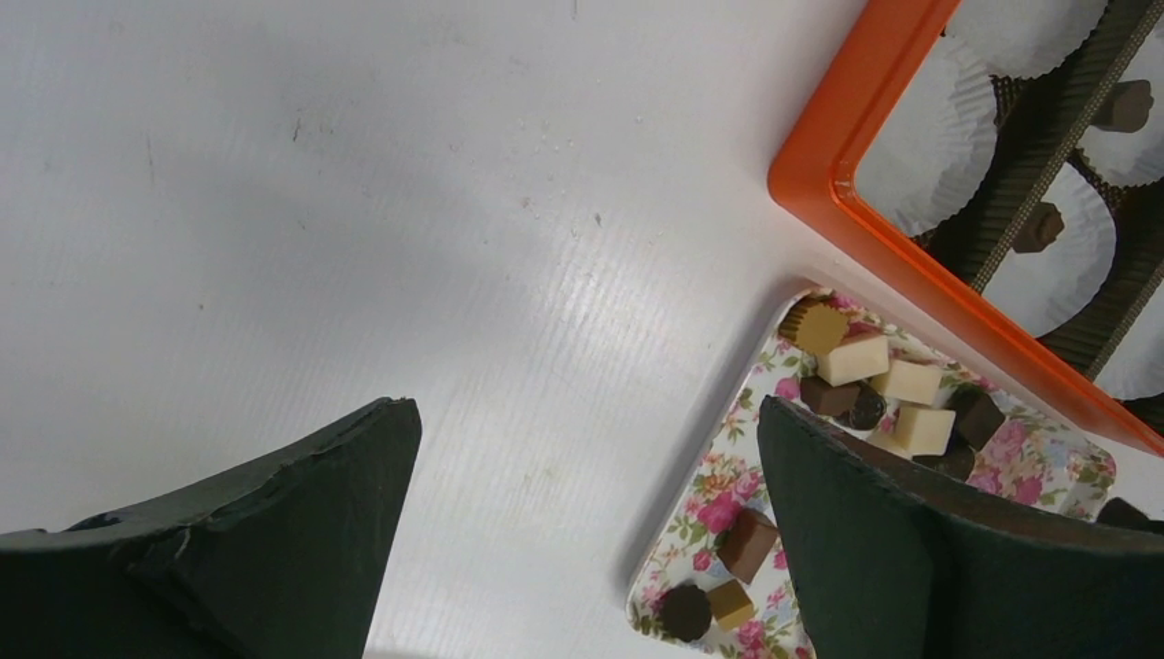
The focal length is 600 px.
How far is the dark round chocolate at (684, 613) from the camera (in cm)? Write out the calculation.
Physical size ≈ 2.7 cm
Edge pixels: (660, 613), (710, 613)
Size in pixels = 710 − 660 = 50 px
Distance from the camera = focal length × physical size / size in pixels = 600 × 2.7 / 50 = 32.4 cm
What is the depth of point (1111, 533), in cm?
6.7
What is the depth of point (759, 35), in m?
0.280
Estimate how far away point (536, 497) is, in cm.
30.8
